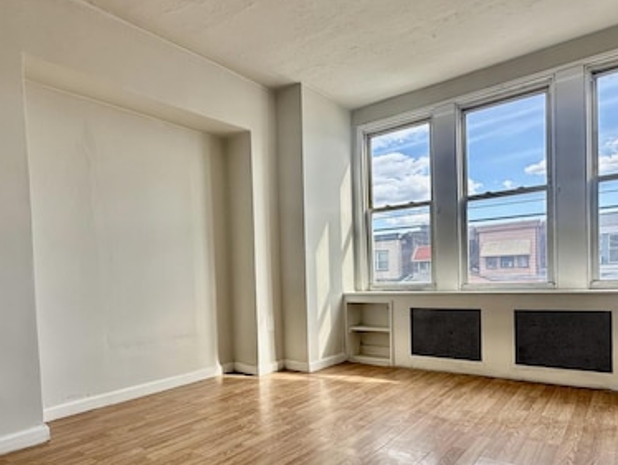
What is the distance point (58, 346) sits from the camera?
2694 mm

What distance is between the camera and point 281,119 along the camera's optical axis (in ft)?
14.6

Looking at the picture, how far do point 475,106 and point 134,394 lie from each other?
4069mm

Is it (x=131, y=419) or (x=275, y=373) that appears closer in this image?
(x=131, y=419)

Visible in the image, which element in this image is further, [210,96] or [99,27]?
[210,96]

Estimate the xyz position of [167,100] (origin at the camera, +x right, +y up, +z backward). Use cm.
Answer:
(-113, 99, -333)

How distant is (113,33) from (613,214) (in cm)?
401

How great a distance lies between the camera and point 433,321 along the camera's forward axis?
13.7 ft

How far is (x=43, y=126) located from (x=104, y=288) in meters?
1.21

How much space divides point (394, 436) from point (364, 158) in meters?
3.31

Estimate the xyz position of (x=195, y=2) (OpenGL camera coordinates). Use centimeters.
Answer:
(-79, 149, -297)

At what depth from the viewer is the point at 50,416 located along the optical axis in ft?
8.43

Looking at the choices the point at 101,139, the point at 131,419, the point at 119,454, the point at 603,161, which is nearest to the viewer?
the point at 119,454

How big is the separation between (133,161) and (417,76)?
2771 millimetres

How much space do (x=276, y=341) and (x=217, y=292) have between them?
0.79m

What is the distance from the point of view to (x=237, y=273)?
13.5ft

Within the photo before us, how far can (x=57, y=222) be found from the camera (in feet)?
9.23

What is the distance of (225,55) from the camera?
3.70m

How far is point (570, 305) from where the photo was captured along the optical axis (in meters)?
3.60

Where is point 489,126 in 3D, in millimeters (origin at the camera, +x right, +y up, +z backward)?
(1625, 925, -4403)

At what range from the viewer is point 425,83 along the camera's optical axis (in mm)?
4612

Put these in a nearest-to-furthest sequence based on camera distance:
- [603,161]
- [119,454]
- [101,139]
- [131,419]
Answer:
1. [119,454]
2. [131,419]
3. [101,139]
4. [603,161]

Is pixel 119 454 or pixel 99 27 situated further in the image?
pixel 99 27
